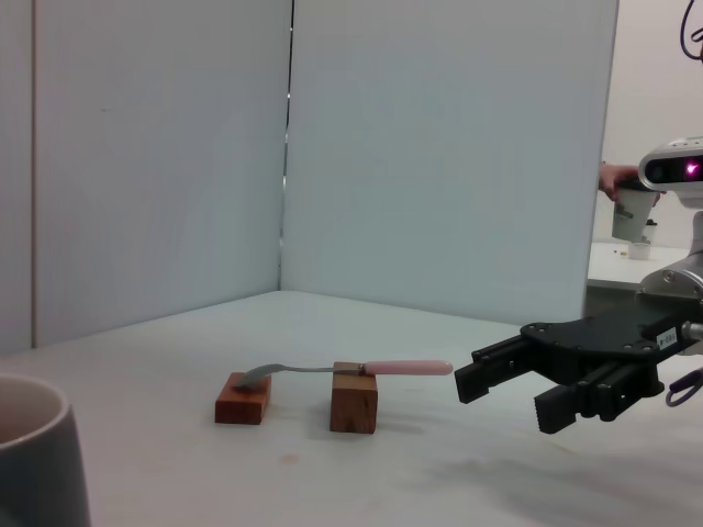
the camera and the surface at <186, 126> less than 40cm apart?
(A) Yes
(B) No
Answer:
B
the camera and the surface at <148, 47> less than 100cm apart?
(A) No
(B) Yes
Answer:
B
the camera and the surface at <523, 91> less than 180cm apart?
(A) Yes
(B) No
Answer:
A
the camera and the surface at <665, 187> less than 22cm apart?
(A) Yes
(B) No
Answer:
B
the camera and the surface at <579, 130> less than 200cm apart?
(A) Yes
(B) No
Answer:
A
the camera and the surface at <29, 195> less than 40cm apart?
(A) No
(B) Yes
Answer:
A
